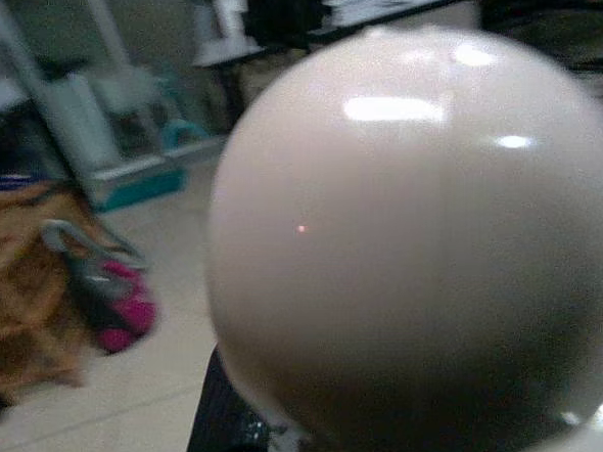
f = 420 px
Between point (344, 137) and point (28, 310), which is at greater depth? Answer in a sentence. Between point (344, 137) and point (28, 310), the object deeper in the scene is point (28, 310).
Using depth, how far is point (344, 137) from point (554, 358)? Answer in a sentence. The actual distance between point (344, 137) and point (554, 358) is close to 4.5 cm.
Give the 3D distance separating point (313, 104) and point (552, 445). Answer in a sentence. The real-world distance between point (313, 104) and point (552, 445) is approximately 7.5 cm.
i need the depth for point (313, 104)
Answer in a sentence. Along the camera's viewing axis, point (313, 104) is 6.7 cm out.
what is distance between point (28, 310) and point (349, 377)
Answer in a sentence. The direct distance between point (28, 310) and point (349, 377) works out to 125.6 cm.
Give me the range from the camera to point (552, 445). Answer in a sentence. Seen from the camera, point (552, 445) lies at a depth of 7.7 cm.
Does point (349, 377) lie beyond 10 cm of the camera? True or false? false
